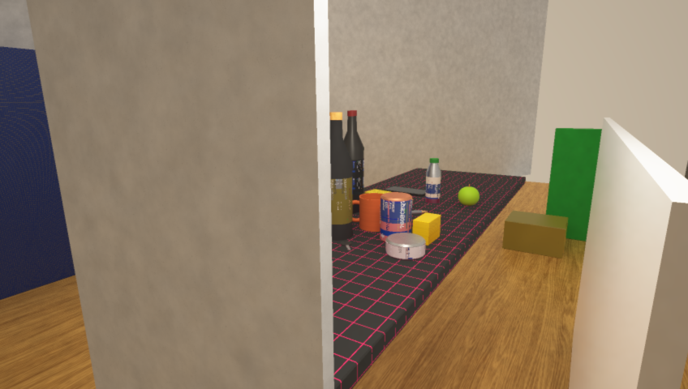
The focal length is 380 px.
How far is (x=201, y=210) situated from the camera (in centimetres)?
44.9

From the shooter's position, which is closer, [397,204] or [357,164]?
[397,204]

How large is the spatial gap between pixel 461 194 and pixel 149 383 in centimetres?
95.8

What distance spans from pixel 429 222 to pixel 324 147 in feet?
1.880

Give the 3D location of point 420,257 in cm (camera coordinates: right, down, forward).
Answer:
(16.1, 13.2, 80.5)

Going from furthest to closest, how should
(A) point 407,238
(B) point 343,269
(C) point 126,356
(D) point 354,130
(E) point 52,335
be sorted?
(E) point 52,335 > (D) point 354,130 > (A) point 407,238 > (B) point 343,269 > (C) point 126,356

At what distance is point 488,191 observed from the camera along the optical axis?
4.675 feet

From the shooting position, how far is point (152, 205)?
1.646 ft

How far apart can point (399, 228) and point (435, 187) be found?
419 millimetres

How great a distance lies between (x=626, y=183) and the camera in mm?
448

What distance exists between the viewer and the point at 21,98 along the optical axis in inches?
79.86

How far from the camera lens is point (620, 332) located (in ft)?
1.134

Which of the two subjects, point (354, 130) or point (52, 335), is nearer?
point (354, 130)

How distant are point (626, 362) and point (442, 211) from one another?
87.5cm

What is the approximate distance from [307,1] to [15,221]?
2.483 meters

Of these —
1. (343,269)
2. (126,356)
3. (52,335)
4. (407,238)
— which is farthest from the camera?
(52,335)

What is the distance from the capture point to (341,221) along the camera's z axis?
913 millimetres

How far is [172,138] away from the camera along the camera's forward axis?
45.2 centimetres

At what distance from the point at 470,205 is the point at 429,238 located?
39.6 centimetres

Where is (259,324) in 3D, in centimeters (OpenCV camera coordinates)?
(-9.6, 14.7, 43.4)

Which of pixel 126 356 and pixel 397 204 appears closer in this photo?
pixel 126 356

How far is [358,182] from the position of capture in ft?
3.997

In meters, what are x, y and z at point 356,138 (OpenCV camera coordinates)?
(0.039, -0.176, 1.199)
